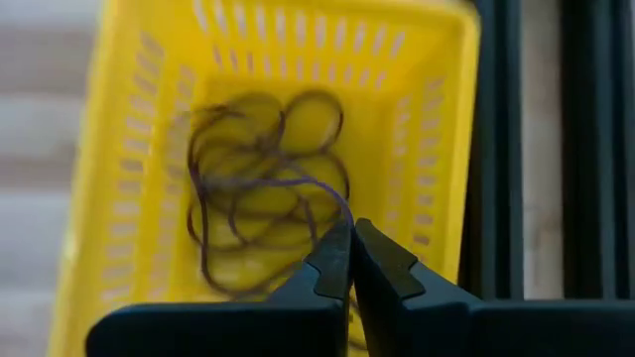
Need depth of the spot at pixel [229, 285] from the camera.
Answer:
About 14.8 cm from the camera.
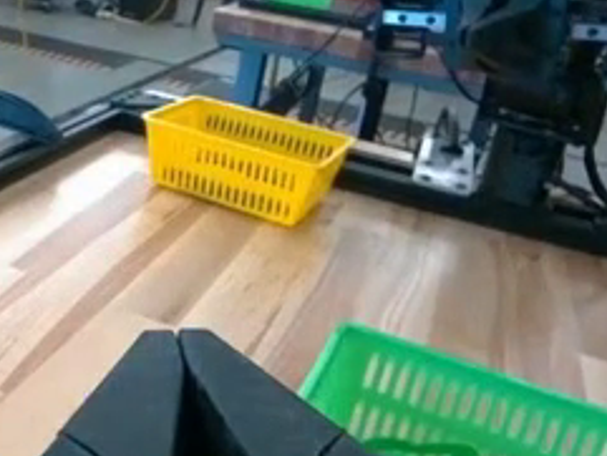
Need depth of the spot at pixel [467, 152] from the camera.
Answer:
About 87.6 cm from the camera.
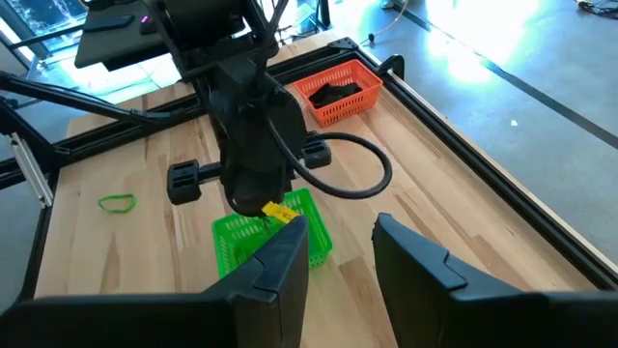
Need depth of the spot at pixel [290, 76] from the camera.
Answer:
About 75.1 cm from the camera.
